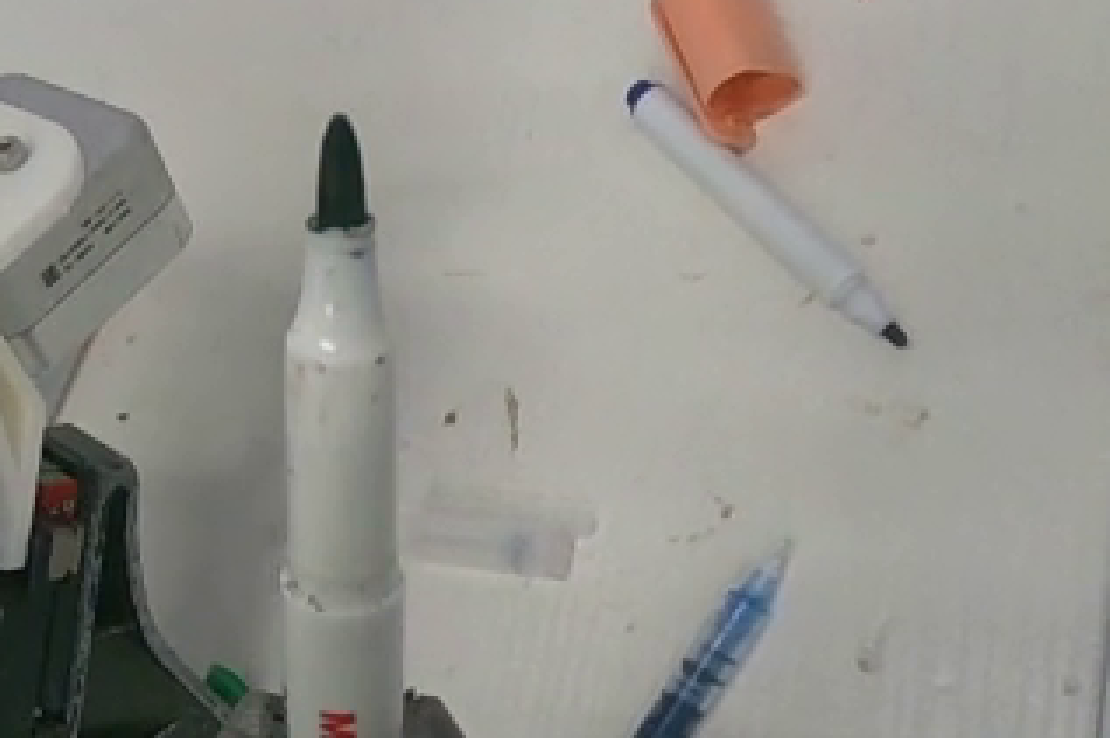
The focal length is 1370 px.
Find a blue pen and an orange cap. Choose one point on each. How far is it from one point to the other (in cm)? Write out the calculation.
Blue pen: pixel (733, 627), depth: about 27.8 cm
Orange cap: pixel (712, 12), depth: about 28.6 cm
Difference in the image plane: about 12.9 cm
Depth difference = 28.6 - 27.8 = 0.8 cm
Distance = sqrt(difference in the image plane^2 + depth difference^2) = sqrt(12.9^2 + 0.8^2) = 12.9 cm
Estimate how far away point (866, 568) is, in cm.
27.1
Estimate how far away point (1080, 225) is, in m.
0.259
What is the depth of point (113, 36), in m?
0.412
